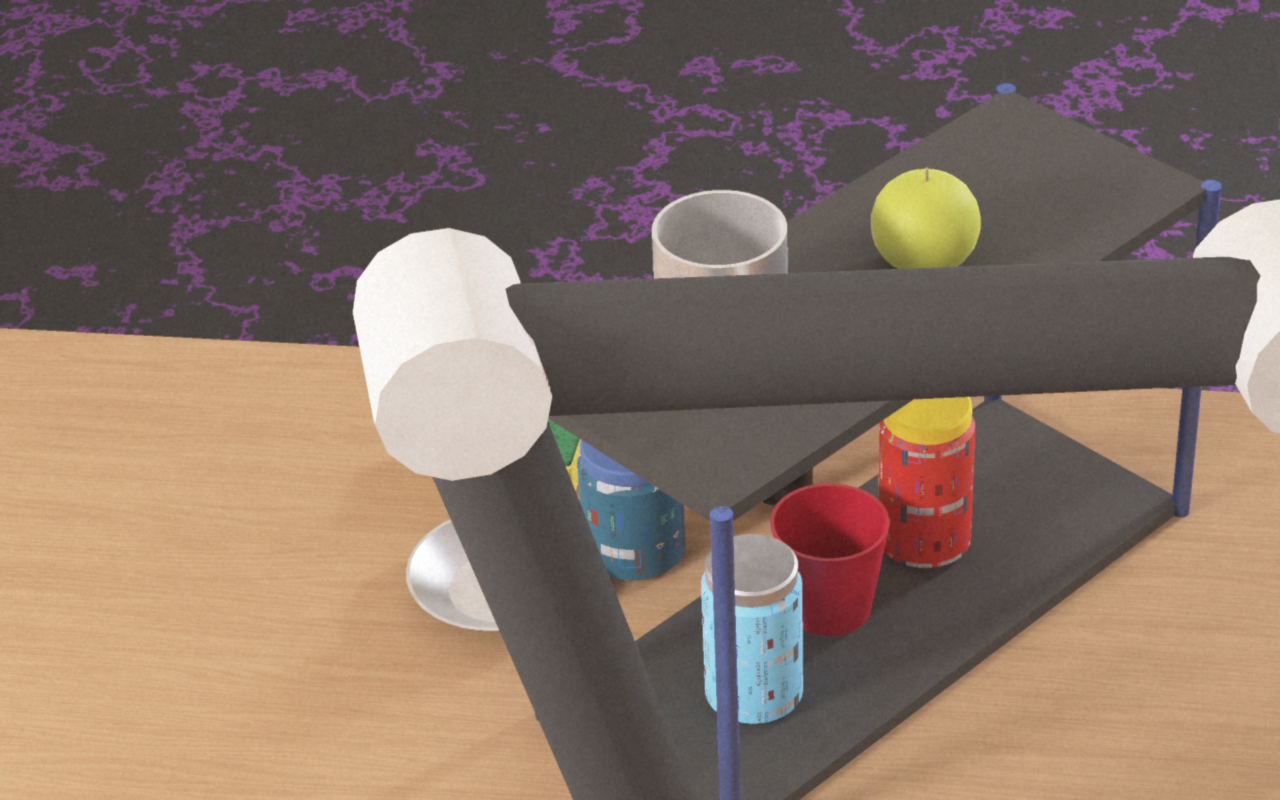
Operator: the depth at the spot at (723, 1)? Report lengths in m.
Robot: about 4.5 metres
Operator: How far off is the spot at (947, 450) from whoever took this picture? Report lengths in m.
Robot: about 2.2 metres
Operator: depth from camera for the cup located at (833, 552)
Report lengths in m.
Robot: about 2.3 metres
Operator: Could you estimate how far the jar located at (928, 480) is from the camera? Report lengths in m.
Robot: about 2.2 metres
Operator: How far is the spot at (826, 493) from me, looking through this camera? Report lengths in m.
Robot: about 2.2 metres
